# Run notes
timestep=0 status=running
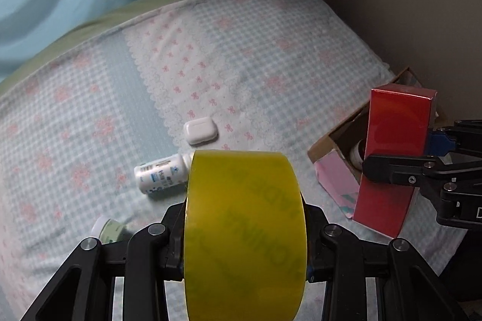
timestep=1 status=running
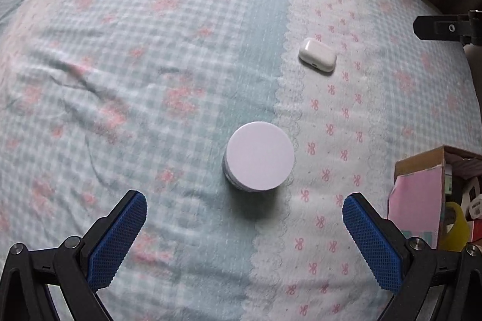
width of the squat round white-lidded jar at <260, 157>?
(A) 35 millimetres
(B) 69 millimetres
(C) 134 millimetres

(B)

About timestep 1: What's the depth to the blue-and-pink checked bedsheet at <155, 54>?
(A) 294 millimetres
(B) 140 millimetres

(A)

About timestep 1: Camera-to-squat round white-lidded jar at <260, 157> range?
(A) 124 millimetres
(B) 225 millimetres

(B)

